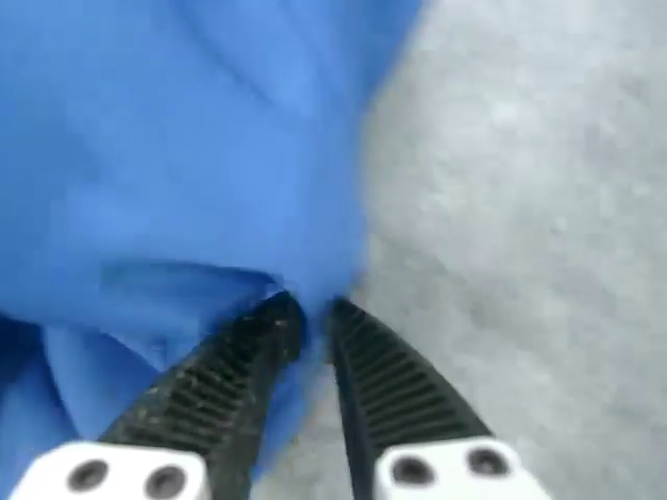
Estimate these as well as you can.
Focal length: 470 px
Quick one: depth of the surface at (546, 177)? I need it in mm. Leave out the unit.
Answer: 134
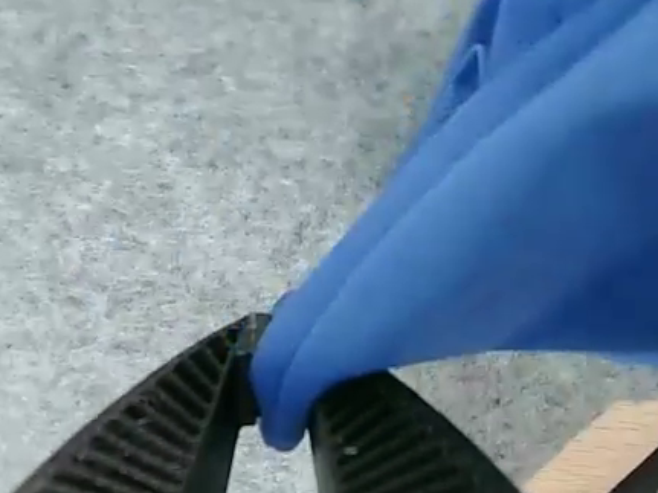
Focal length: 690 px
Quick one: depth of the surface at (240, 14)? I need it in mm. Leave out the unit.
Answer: 154
